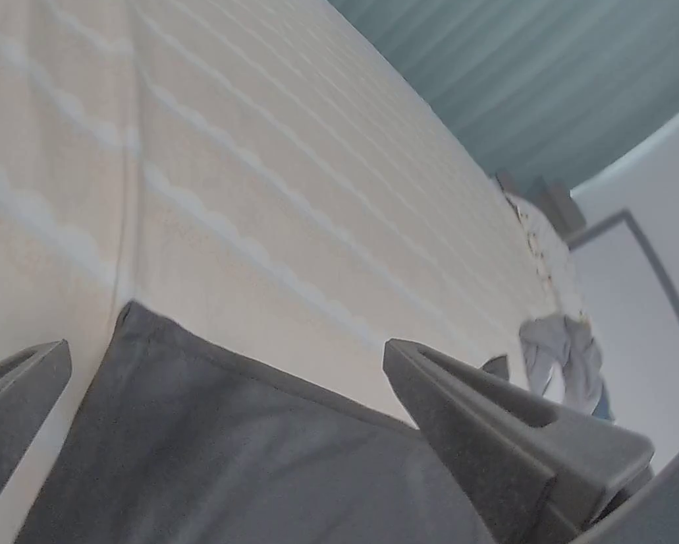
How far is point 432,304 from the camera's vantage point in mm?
415

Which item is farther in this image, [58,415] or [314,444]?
[314,444]

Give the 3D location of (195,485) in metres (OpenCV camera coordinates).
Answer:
(-0.057, 0.101, 0.141)

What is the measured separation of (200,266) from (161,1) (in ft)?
0.960

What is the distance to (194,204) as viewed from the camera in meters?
0.198

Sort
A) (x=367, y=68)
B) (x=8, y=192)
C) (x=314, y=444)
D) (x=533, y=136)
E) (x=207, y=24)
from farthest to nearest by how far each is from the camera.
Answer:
(x=533, y=136), (x=367, y=68), (x=207, y=24), (x=314, y=444), (x=8, y=192)

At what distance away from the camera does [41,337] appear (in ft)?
0.355

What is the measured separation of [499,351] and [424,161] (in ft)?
1.207

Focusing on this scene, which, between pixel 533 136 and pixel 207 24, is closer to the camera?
pixel 207 24

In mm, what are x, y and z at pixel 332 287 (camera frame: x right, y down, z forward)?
(-6, 12, 281)

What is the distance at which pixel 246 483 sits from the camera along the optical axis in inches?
6.37

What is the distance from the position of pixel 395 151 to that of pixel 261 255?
1.312 feet

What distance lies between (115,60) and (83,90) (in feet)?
0.148

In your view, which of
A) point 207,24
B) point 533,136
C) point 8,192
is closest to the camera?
point 8,192

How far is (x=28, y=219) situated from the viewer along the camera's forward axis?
11.3 cm

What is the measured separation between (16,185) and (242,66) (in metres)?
0.275

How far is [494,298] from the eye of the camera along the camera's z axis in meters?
0.630

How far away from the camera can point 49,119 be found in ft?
0.423

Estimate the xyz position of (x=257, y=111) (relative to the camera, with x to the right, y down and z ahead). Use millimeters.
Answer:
(-73, -150, 293)

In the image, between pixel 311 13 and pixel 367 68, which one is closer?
pixel 311 13

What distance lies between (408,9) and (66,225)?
154.7cm

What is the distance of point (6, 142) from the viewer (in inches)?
4.23

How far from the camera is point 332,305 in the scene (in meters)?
0.273
